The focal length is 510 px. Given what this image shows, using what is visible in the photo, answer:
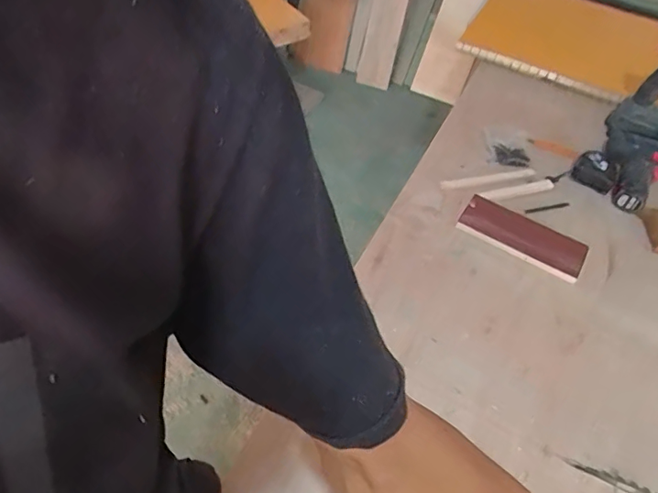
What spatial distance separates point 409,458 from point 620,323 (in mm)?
596

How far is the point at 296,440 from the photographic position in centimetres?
57.5

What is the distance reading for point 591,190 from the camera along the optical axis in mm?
906

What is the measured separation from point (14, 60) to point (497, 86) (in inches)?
43.31

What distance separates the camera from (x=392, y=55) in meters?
2.621

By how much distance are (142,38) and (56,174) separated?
0.053 m

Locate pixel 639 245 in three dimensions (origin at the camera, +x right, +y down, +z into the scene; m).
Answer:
(0.496, -0.002, 0.818)

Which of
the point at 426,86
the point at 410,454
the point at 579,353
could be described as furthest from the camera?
the point at 426,86

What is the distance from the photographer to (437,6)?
2487mm

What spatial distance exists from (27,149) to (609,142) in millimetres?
1034

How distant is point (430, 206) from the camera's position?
2.834 ft

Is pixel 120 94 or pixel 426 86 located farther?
pixel 426 86

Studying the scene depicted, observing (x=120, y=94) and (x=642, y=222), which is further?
(x=642, y=222)

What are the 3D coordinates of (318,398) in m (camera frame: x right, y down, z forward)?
(-0.005, 0.076, 0.257)

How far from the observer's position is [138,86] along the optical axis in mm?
173

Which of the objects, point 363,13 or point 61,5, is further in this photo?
point 363,13

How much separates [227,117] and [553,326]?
2.159 feet

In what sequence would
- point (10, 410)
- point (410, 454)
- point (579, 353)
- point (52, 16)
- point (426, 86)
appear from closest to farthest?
1. point (52, 16)
2. point (10, 410)
3. point (410, 454)
4. point (579, 353)
5. point (426, 86)

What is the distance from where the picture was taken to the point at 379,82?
262.8 centimetres

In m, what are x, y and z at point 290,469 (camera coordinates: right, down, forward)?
(-0.042, 0.246, 0.563)

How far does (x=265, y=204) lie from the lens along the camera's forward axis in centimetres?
20.4

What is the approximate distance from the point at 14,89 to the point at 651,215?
0.943m

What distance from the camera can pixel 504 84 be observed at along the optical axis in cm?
111.8
